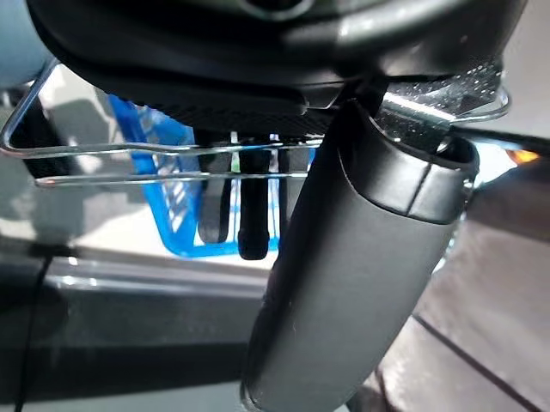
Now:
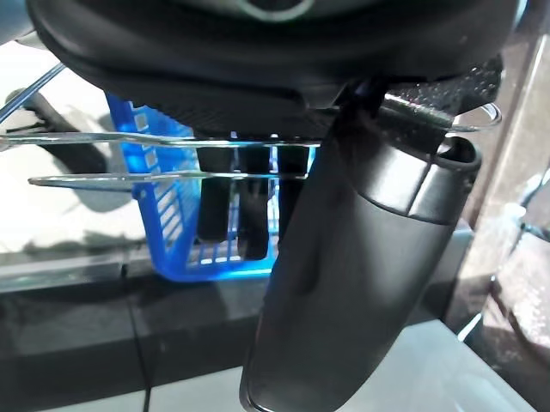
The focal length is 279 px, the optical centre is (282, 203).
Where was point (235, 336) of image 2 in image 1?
[138, 366]
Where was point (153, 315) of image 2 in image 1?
[58, 331]
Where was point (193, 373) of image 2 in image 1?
[79, 399]
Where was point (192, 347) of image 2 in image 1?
[89, 371]
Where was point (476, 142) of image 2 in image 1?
hidden
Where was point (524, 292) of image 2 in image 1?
[396, 362]
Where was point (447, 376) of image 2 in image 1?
out of view
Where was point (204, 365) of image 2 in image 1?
[94, 392]
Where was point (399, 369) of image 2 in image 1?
out of view
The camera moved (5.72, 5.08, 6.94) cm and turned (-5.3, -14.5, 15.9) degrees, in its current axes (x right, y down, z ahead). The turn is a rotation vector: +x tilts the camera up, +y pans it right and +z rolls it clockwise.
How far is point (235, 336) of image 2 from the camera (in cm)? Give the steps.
In image 1: (138, 366)
Lens distortion: small
With the camera's turn undone = (138, 366) rotated by (5.3, 14.5, -15.9) degrees = (262, 343)
Parallax in x = 262 − 235 = 27 px
Pixels from centre = 262 − 282 = -20 px
Depth = (focal length × move right − pixels from centre × move ahead) ÷ parallax = (279 × 5.72 − (-20) × 6.94) ÷ 27 = (1595.88 − (-138.8)) ÷ 27 = 1734.68 ÷ 27 = 64.2 cm
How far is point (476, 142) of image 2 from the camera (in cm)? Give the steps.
In image 1: hidden, so can't triangulate
Depth by eye ≈ 72.9 cm
